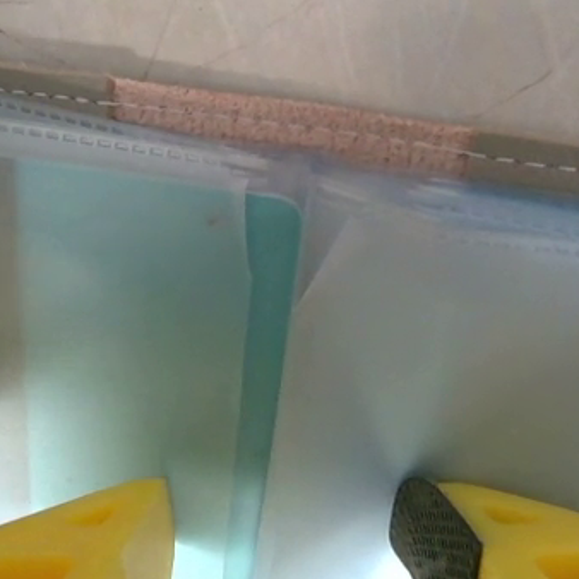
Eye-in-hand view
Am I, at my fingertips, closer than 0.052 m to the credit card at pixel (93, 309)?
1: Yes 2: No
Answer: 1: Yes
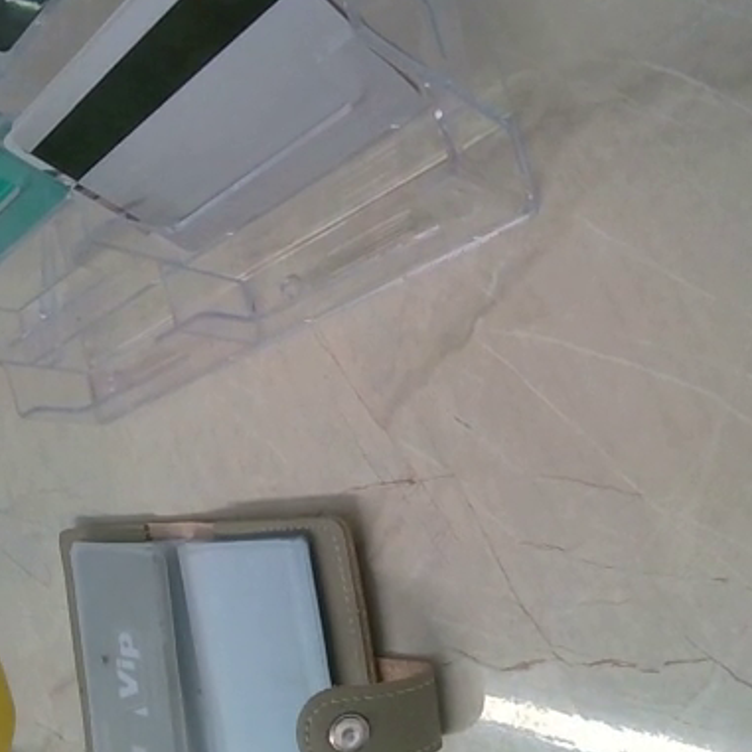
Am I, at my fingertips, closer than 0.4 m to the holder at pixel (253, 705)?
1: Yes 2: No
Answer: 1: Yes
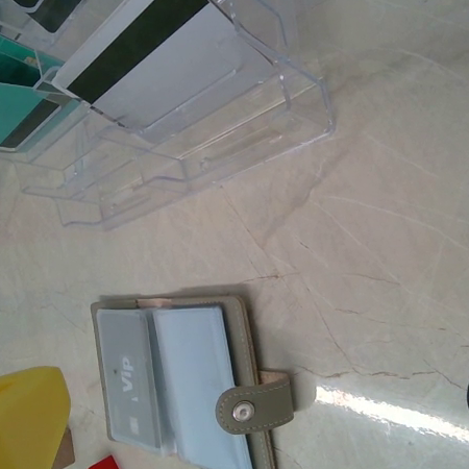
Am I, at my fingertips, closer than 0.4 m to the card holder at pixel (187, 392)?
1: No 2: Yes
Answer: 2: Yes
